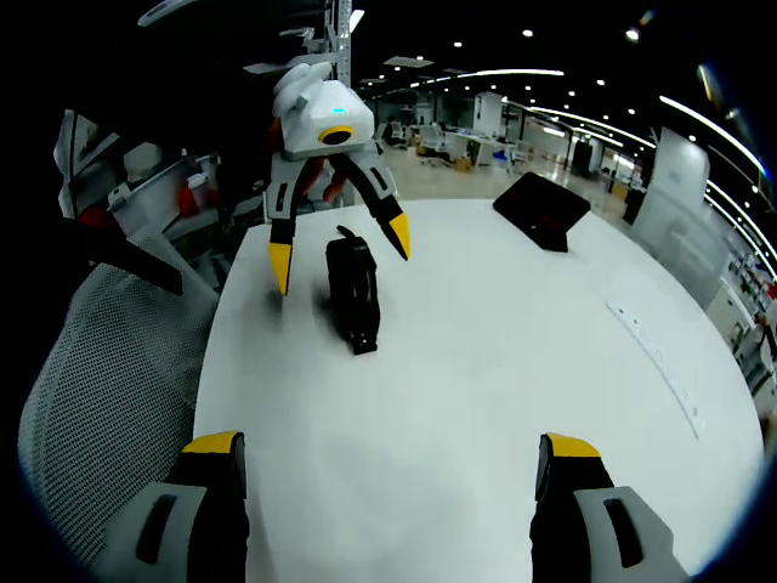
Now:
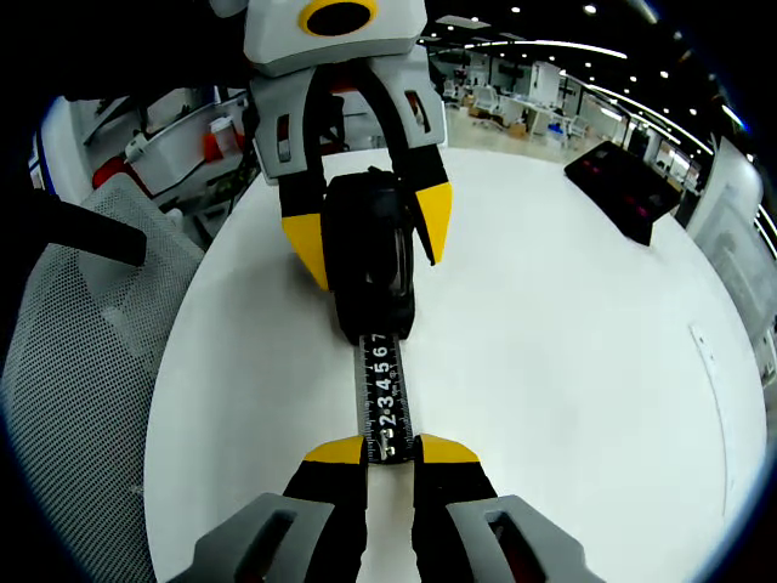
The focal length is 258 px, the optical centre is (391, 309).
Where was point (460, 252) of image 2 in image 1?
[410, 278]
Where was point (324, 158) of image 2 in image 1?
[301, 215]
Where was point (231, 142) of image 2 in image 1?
[205, 198]
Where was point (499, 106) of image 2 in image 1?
[445, 142]
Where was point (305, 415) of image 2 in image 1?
[326, 382]
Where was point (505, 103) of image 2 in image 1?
[450, 139]
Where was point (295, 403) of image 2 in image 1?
[318, 376]
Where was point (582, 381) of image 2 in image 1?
[502, 344]
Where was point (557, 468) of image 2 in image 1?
[494, 394]
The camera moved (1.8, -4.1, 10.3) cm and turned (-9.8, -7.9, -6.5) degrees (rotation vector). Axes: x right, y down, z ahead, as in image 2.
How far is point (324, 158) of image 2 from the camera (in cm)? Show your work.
In image 1: (301, 215)
Lens distortion: too large to triangulate
Depth ≈ 41.3 cm
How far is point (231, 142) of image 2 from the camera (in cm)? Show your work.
In image 1: (205, 198)
Lens distortion: too large to triangulate
Depth ≈ 74.7 cm
